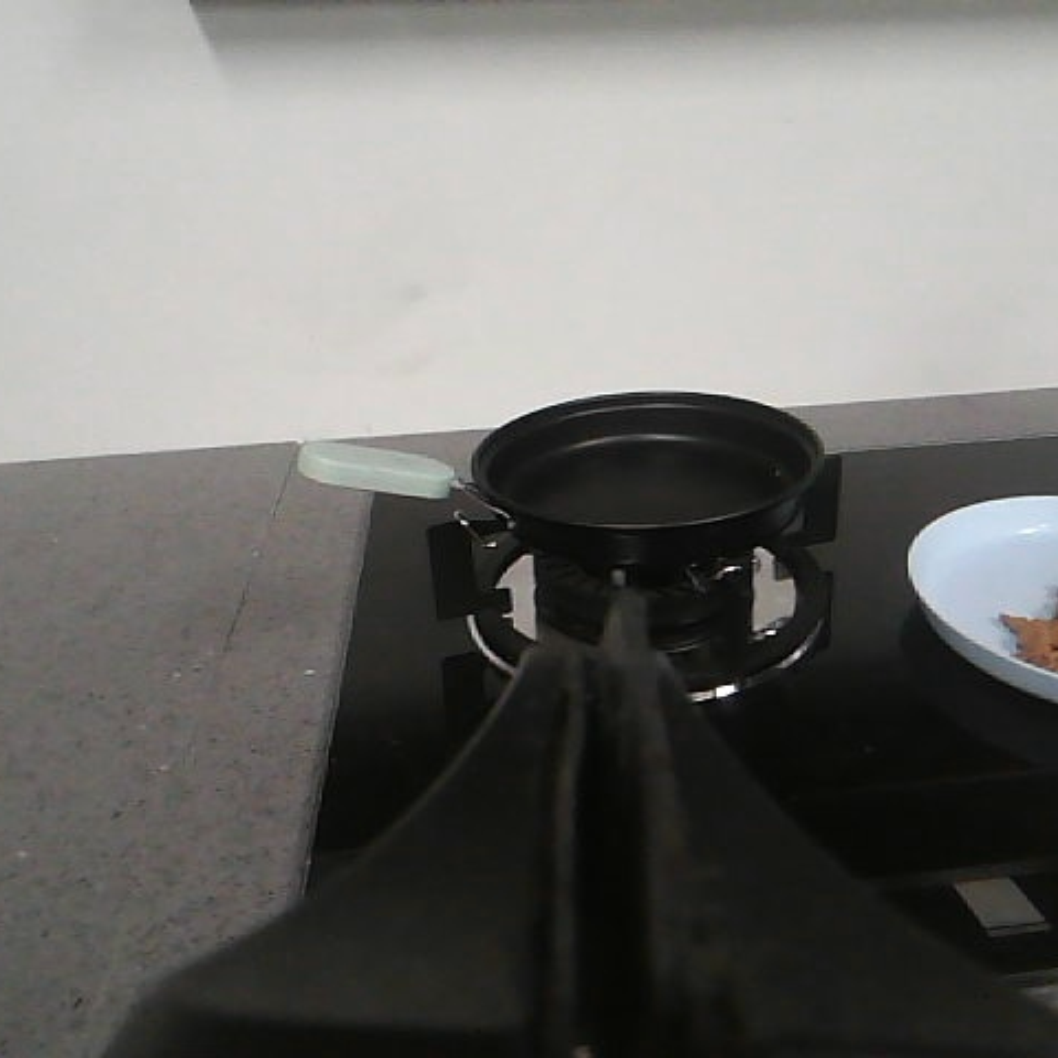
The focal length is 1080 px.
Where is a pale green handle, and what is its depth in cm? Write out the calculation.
Position in the image: (342, 463)
Edge pixels: (298, 457), (457, 483)
Size in the image = √((457 − 298)² + (483 − 457)²) = 161 px
Real size ≈ 6.5 cm
Distance from the camera = focal length × real size ÷ size in the image = 1080 × 6.5 ÷ 161 = 43.6 cm
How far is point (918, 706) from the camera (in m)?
0.462
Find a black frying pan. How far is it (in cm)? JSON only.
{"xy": [627, 479], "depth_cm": 55.0}
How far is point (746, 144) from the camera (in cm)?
72.3
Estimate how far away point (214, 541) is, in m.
0.634
